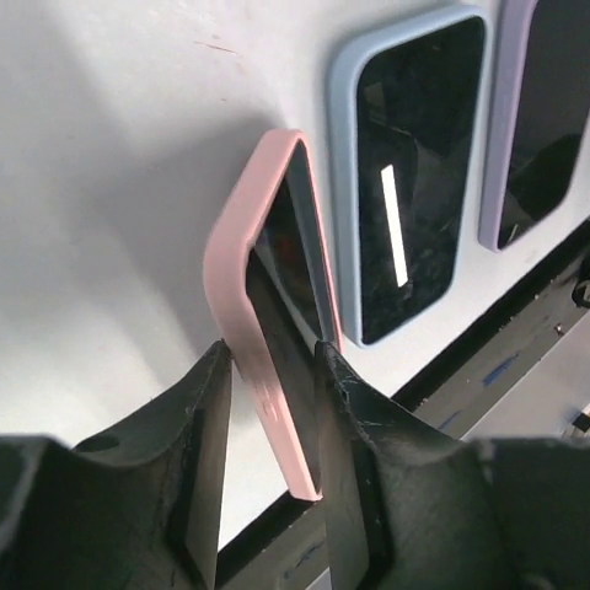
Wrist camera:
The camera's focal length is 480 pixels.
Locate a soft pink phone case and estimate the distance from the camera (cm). (251, 283), 13.3 cm
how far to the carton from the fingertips No carton in view.
